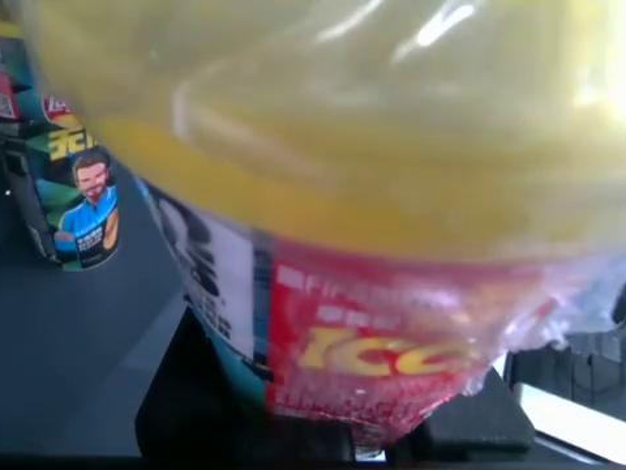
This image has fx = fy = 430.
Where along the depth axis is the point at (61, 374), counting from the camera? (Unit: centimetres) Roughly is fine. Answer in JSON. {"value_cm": 28}
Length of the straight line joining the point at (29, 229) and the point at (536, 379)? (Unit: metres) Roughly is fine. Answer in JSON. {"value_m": 0.53}
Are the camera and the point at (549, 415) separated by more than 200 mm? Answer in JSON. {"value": true}
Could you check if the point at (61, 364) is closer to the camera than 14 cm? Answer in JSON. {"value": false}
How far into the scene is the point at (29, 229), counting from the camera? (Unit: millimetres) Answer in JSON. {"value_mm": 312}
